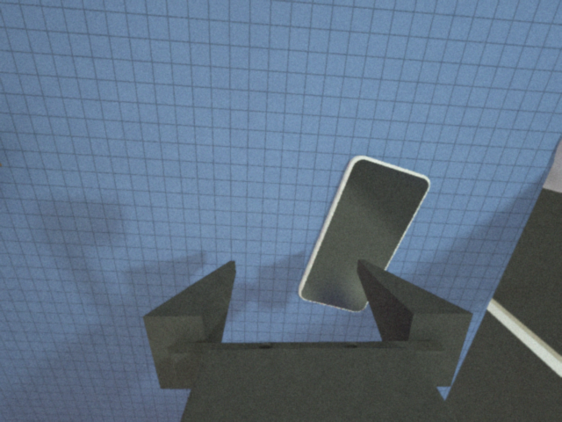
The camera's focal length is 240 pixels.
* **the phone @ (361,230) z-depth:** 22.5 centimeters
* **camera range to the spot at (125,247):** 23.8 centimeters
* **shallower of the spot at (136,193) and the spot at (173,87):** the spot at (173,87)
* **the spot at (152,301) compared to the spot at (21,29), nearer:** the spot at (21,29)
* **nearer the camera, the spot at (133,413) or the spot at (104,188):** the spot at (104,188)
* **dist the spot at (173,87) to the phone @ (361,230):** 19.8 centimeters
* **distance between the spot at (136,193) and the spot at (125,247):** 5.9 centimeters
